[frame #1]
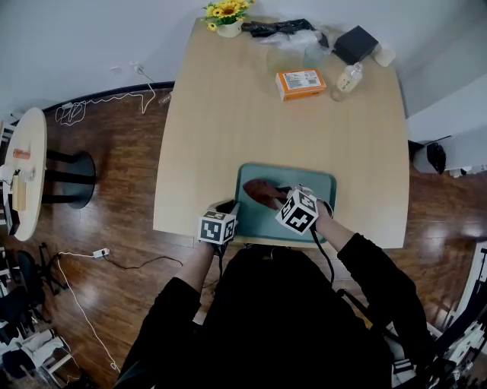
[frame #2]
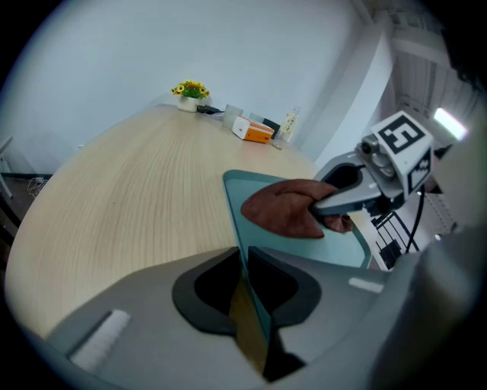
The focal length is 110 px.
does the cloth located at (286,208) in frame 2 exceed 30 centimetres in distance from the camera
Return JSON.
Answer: {"estimate": false}
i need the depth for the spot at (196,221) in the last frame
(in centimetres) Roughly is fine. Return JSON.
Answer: {"estimate_cm": 12}
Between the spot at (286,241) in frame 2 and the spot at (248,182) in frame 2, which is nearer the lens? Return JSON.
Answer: {"estimate": "spot at (286,241) in frame 2"}
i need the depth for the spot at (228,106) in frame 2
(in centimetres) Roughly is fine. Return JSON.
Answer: {"estimate_cm": 42}
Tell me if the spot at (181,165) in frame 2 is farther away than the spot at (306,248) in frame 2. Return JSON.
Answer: {"estimate": true}
